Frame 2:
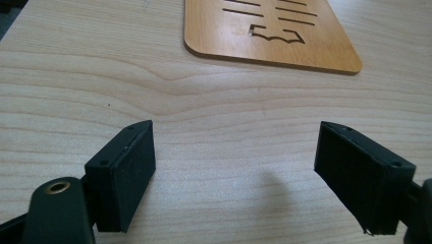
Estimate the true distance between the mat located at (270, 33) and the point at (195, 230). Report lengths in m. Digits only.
0.147
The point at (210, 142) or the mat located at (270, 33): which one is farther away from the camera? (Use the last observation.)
mat located at (270, 33)
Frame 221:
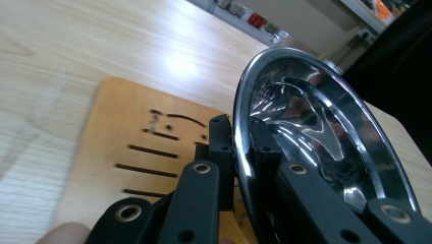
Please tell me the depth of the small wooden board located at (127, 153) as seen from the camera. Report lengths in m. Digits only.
0.145
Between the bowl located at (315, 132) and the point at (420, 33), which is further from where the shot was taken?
point at (420, 33)
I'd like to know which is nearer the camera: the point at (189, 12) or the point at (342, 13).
point at (189, 12)
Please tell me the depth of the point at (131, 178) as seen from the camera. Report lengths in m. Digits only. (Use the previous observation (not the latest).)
0.072
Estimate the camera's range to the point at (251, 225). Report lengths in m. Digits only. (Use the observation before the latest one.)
0.101
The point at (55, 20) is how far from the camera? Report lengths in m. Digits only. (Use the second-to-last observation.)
0.139
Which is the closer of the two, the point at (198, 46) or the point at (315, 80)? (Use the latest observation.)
point at (315, 80)
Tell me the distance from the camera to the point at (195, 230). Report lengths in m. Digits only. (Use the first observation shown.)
0.095
